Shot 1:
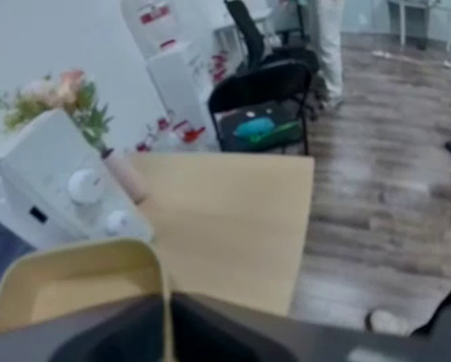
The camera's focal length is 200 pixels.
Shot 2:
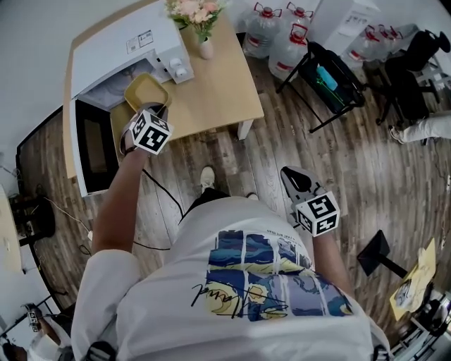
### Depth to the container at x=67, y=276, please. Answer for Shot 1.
12.9 centimetres.

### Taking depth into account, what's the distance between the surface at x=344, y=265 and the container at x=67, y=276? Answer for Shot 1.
109.6 centimetres.

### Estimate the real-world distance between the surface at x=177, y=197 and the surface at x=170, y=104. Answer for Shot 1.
119.8 centimetres.

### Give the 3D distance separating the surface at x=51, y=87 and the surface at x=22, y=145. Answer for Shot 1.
17.1 centimetres.

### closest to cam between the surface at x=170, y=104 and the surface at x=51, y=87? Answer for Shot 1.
The surface at x=51, y=87.

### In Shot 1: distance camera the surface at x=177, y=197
38.7 centimetres.

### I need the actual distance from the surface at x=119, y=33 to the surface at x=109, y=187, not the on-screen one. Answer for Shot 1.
129.1 centimetres.

